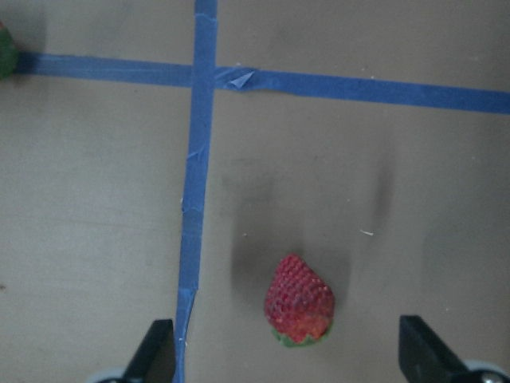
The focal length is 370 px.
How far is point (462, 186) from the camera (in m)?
0.175
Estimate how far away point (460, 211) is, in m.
0.177
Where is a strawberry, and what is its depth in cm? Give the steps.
Position in the image: (300, 301)
Edges: (271, 281), (324, 334)
Apparent size = sqrt((324 - 271)^2 + (334 - 281)^2) = 75 px
Physical size: about 3.2 cm
Depth = focal length * physical size / apparent size = 370 * 3.2 / 75 = 15.8 cm
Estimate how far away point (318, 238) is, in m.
0.180
